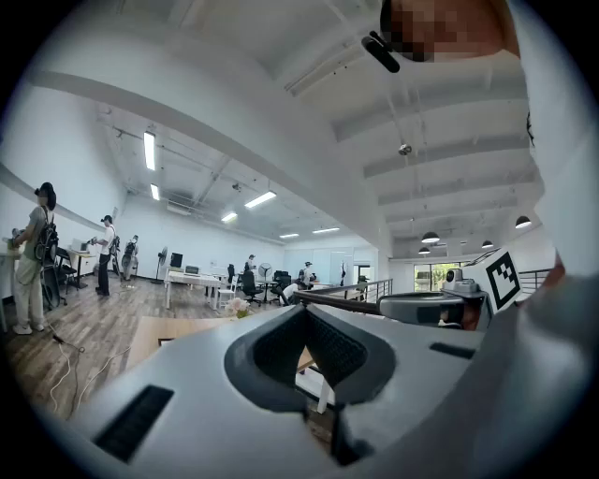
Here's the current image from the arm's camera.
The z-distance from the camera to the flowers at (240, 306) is 2.2 feet.
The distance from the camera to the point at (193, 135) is 2.5 feet.
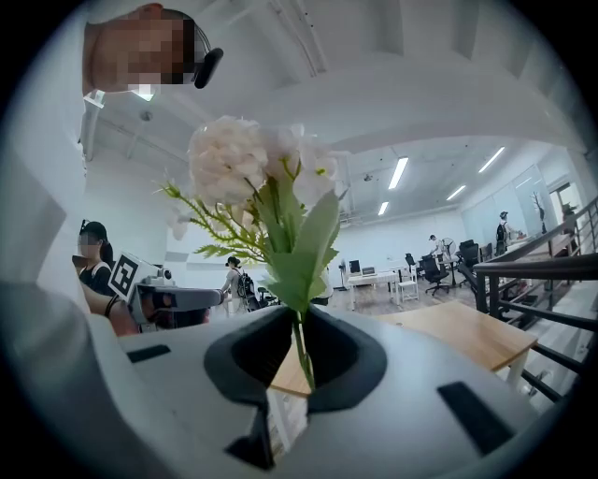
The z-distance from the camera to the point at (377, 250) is 17.0 feet.
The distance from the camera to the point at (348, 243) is 18.6 feet.
